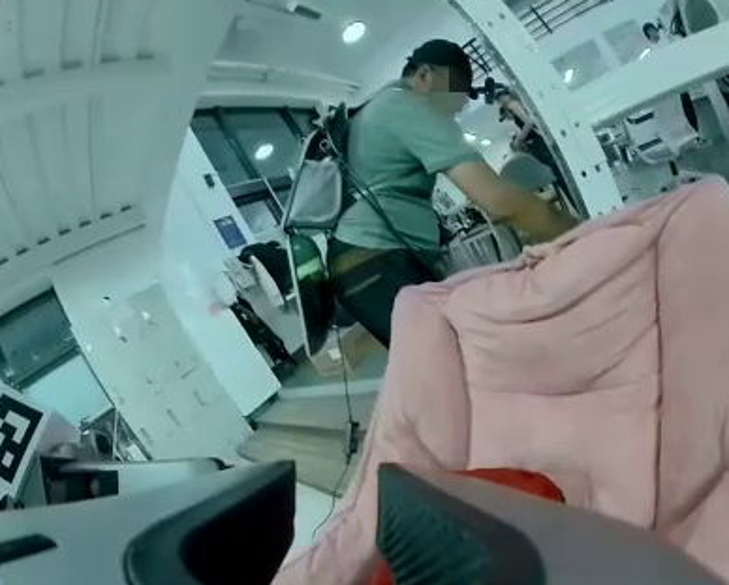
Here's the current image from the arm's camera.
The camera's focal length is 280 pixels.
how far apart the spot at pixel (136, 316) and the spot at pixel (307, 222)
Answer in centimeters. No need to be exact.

240 cm

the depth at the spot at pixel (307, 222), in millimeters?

810 mm

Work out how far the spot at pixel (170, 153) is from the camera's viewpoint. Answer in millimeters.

2106 mm

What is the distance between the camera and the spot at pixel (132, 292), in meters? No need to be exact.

2.25 m

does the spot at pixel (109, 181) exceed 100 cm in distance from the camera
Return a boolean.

True

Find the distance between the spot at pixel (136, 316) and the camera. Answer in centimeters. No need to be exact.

215 cm

